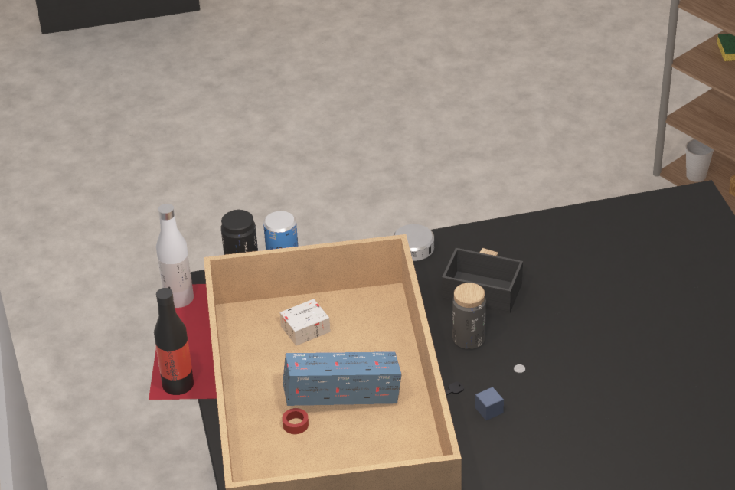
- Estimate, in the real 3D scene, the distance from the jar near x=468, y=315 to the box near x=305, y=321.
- Approx. 0.32 meters.
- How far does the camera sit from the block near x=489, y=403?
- Approx. 2.95 meters.
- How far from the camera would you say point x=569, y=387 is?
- Approx. 3.03 meters.
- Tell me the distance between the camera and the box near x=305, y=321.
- Approx. 3.12 meters.
